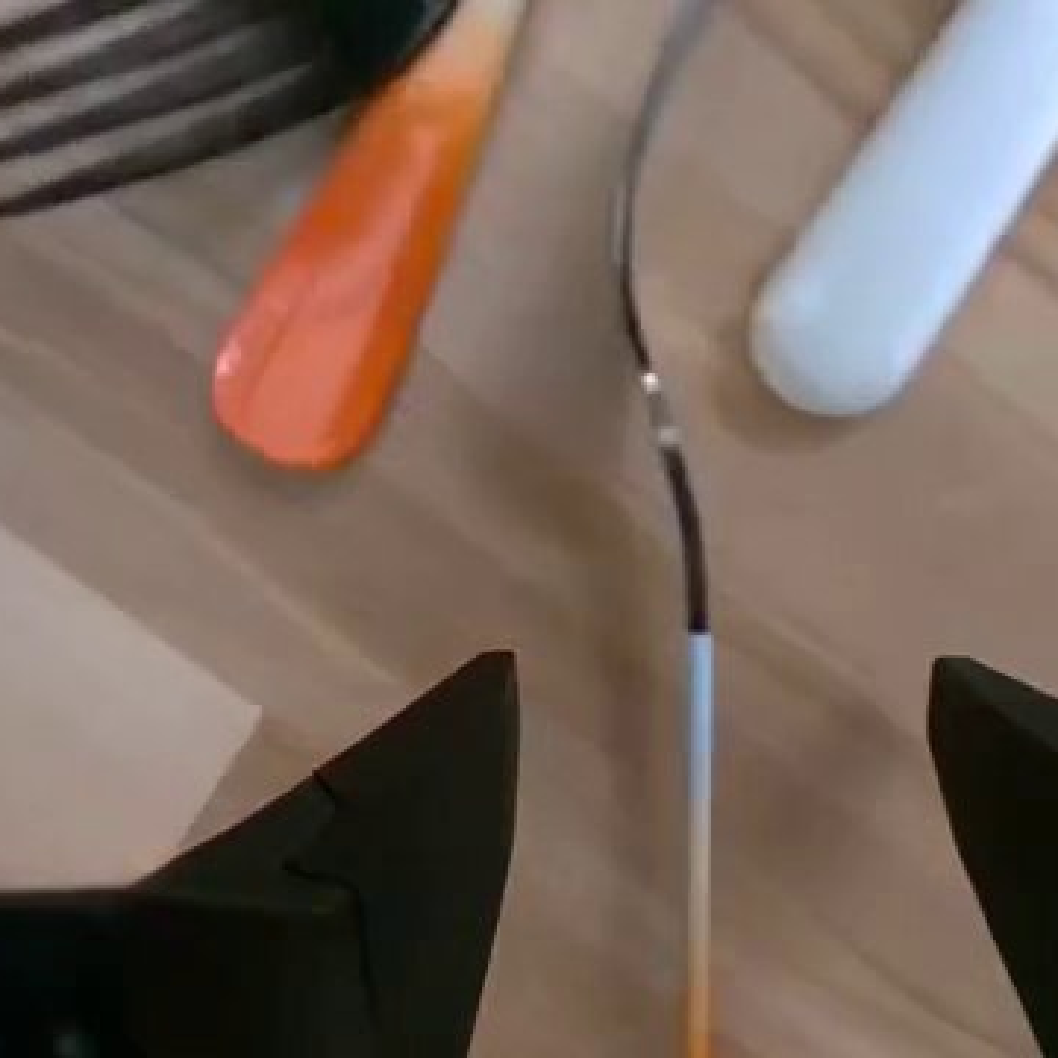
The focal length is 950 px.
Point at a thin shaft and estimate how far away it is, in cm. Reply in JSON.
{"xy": [665, 412], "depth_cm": 11.4}
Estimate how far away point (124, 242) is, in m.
0.116
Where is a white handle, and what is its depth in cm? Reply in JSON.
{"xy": [936, 204], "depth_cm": 10.3}
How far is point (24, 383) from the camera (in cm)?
12.1
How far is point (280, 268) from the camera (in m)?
0.113
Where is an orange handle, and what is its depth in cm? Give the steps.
Pixel: (354, 280)
Edges: (307, 197), (447, 251)
Apparent size = √((447 − 307)² + (251 − 197)²) = 150 px
Actual size ≈ 1.7 cm
Depth = focal length × actual size ÷ apparent size = 950 × 1.7 ÷ 150 = 10.8 cm
